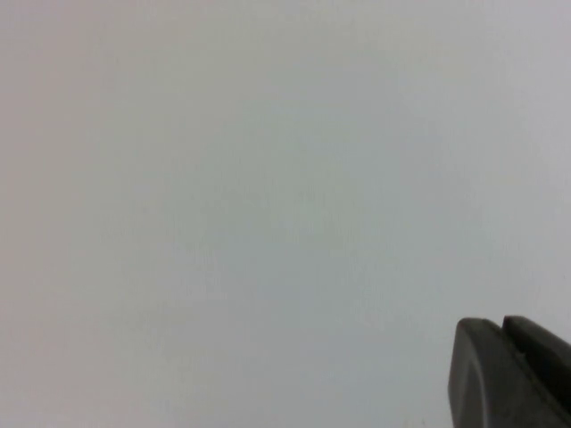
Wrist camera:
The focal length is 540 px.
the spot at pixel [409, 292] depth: 21.4in
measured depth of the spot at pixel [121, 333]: 20.0in
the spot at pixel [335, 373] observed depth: 21.6in
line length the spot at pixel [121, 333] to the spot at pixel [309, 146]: 9.8in
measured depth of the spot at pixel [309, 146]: 20.1in
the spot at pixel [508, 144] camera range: 21.1in
